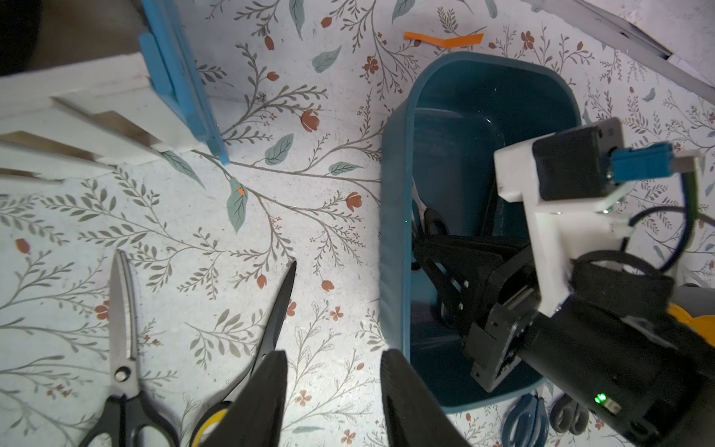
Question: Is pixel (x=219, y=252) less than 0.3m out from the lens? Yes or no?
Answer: Yes

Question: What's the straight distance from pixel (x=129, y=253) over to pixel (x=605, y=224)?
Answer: Approx. 0.294m

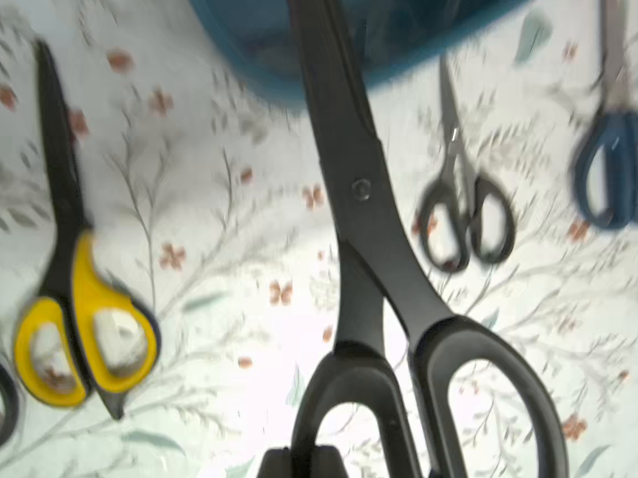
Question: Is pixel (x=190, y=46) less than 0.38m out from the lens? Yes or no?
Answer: Yes

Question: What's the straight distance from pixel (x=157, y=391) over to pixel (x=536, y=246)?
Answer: Approx. 0.239m

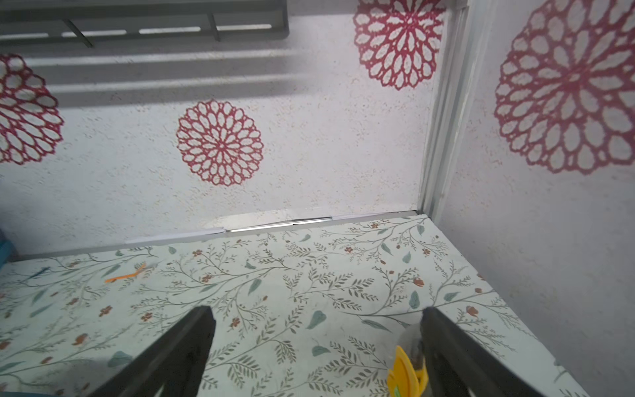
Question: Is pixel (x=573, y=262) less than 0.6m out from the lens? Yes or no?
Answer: Yes

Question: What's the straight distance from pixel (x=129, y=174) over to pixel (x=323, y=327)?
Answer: Approx. 0.475m

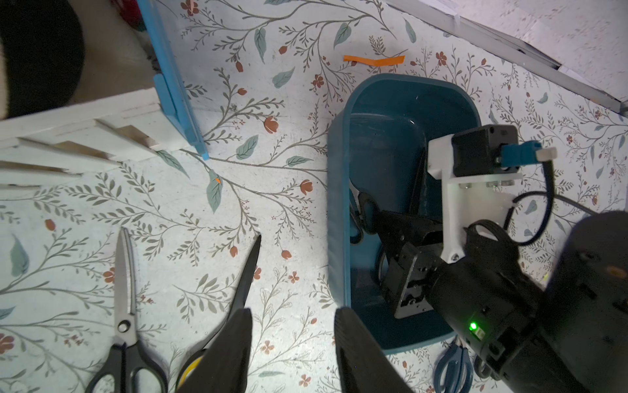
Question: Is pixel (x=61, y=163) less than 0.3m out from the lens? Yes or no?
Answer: Yes

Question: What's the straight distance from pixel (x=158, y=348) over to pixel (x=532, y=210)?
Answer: Approx. 0.522m

